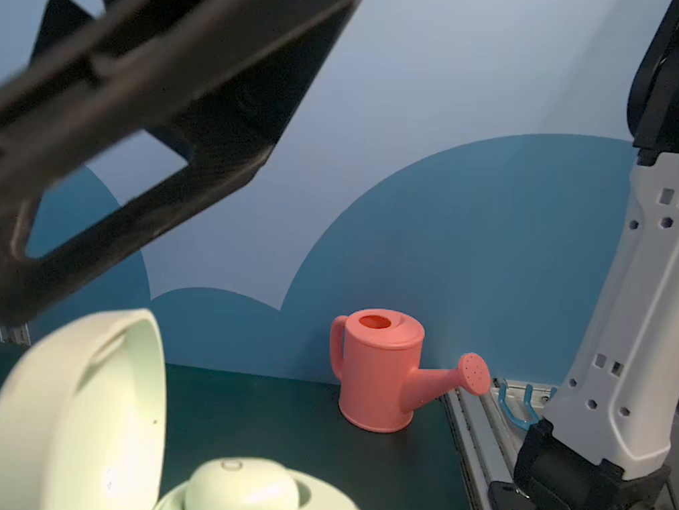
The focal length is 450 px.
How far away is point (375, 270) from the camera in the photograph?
62.9 cm

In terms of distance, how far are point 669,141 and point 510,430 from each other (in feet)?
1.29

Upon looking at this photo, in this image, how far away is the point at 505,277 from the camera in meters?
0.64

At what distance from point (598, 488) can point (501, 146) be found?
14.13 inches

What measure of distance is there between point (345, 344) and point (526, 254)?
253mm

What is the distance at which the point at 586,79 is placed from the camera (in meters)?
0.57

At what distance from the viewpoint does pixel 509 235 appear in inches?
24.36

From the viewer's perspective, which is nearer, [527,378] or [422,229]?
[422,229]

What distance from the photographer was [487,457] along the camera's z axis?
553 millimetres

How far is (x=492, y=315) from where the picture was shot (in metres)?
0.65

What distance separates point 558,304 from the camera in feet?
2.12

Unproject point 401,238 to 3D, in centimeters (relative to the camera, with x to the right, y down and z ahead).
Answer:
(7.4, -1.7, 61.7)

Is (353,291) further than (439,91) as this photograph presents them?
Yes

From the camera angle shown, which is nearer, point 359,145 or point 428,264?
point 359,145

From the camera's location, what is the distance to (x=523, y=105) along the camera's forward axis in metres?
0.57

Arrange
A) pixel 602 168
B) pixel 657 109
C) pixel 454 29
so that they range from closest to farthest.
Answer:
pixel 657 109 → pixel 454 29 → pixel 602 168

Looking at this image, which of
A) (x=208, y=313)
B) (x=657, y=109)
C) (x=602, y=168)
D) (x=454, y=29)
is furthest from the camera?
(x=208, y=313)

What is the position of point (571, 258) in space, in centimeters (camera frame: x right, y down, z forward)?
(27.6, 0.6, 62.9)

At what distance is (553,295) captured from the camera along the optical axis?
0.64m

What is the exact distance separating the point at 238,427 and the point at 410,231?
31.9 cm

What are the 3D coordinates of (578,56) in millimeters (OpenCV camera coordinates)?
(245, -196, 558)

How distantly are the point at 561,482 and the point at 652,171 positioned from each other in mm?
210

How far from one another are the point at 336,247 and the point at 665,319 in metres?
0.36
